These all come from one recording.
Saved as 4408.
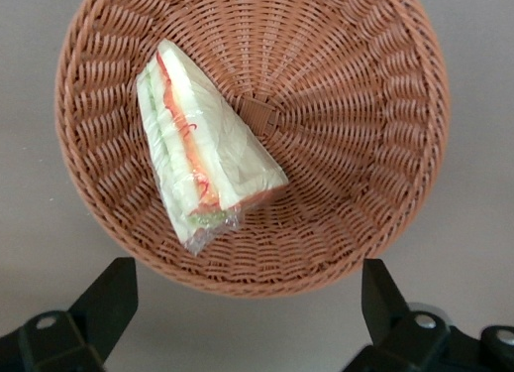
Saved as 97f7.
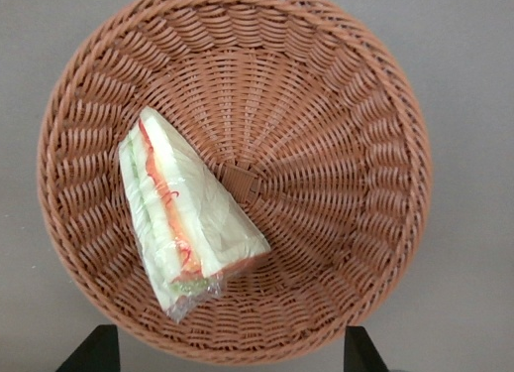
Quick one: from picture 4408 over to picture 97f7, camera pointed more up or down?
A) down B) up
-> B
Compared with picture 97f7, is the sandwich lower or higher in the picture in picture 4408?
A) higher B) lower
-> A
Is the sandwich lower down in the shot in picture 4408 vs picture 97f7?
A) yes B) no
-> B
